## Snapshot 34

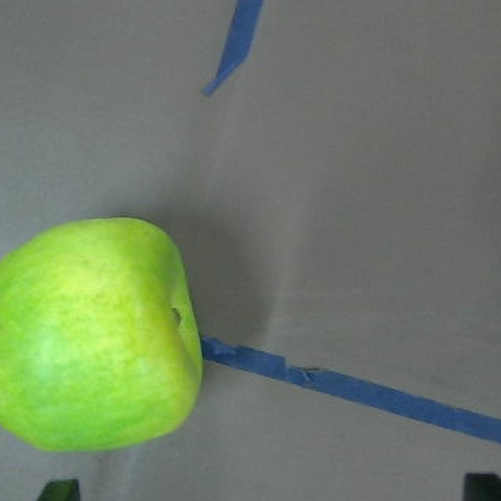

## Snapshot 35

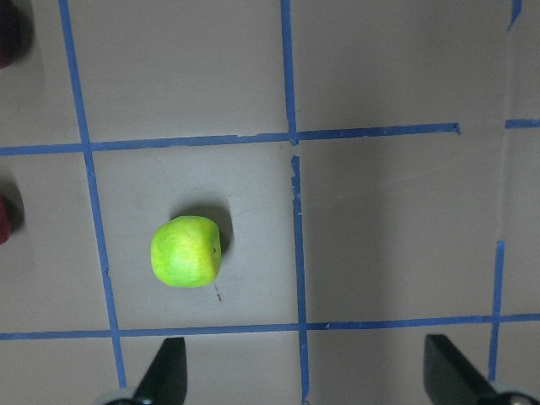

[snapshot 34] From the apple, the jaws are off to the right as seen in the photo.
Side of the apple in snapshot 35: left.
